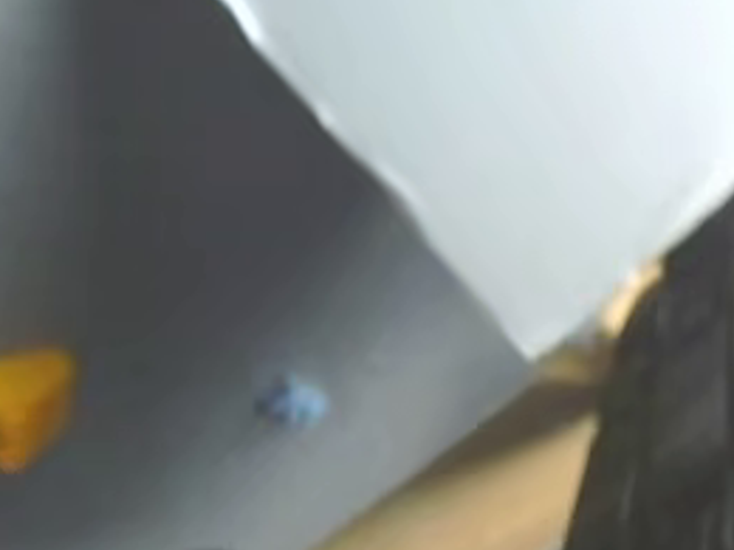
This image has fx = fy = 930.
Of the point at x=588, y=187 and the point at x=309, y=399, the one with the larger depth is the point at x=309, y=399.
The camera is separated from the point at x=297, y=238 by 375mm.
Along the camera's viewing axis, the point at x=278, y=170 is 346mm out.
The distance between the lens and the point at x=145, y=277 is 350mm.
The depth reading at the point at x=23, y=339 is 339mm.
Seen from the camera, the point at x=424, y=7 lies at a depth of 175mm.
